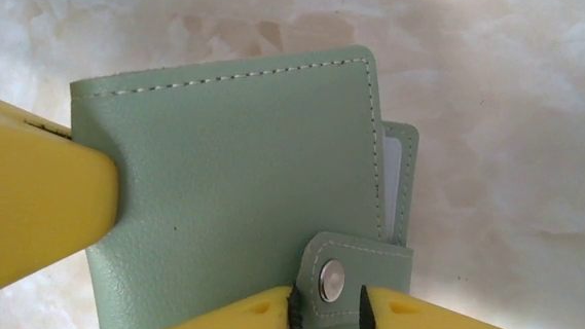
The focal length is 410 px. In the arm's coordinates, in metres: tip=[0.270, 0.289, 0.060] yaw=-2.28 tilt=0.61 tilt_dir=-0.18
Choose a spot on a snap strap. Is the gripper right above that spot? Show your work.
Snap strap: at (355, 263)
Where the gripper would land: (331, 307)
Gap right in the image ≈ 0.004 m
Gap up in the image ≈ 0.009 m
Image right, in the arm's axes = (cos(yaw), sin(yaw)) = (cos(-2.28), sin(-2.28)) = (-0.651, -0.759)
Image up, in the arm's axes = (-sin(yaw), cos(yaw)) = (0.759, -0.651)
Move = gap right * image right + gap up * image up = 0.004 * (-0.651, -0.759) + 0.009 * (0.759, -0.651) = (0.004, -0.009) m
New position = tip + move = (0.270, 0.289) + (0.004, -0.009) = (0.274, 0.280) m
Distance to move = sqrt(0.004^2 + (-0.009)^2) = 0.010 m
Lined up (within 0.02 m)? 0.010 < 0.02, so yes
